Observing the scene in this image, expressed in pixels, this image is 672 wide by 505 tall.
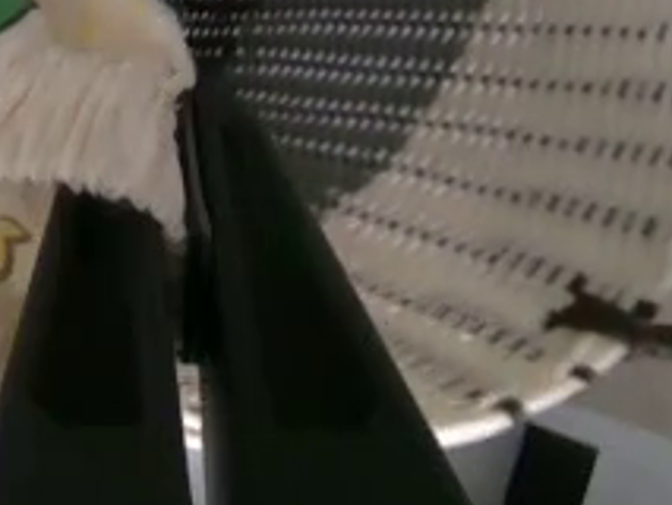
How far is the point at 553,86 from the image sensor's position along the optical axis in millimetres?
489

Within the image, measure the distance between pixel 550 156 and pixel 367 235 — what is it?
0.08 metres

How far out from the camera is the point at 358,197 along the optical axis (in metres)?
0.48

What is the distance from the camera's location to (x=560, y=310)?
39.7 centimetres

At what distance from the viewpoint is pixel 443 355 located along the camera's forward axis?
37.6 centimetres

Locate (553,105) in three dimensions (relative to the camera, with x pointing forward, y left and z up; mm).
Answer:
(481, -92, 65)

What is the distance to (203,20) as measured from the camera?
0.64 metres

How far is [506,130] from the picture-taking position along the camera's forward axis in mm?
483

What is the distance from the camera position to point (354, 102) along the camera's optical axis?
0.54m

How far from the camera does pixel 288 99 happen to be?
562 mm

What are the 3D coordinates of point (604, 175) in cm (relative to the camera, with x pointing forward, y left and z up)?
(44.5, -10.3, 3.2)

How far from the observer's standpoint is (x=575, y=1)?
50.8 cm

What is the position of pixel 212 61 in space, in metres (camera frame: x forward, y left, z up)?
(0.620, 0.074, 0.116)
